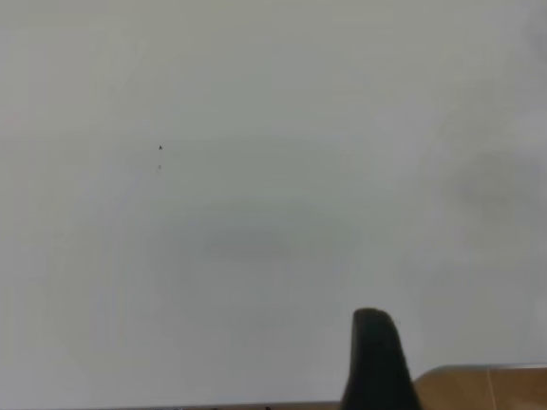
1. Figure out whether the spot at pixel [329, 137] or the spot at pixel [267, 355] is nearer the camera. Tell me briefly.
The spot at pixel [267, 355], I think.
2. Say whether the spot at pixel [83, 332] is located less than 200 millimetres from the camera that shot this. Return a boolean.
False
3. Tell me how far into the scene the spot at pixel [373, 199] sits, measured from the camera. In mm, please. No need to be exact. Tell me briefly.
Approximately 526 millimetres.
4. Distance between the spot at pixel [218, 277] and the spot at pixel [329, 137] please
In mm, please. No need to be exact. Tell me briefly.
Just about 173 millimetres.
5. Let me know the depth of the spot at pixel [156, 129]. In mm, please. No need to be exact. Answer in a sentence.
The camera is 558 millimetres from the spot at pixel [156, 129].
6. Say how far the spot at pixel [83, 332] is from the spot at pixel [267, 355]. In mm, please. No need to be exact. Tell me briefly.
Approximately 149 millimetres.
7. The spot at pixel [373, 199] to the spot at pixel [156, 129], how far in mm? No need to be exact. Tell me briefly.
Estimated: 216 millimetres.
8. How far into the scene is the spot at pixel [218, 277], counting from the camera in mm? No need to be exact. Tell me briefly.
About 491 millimetres from the camera.
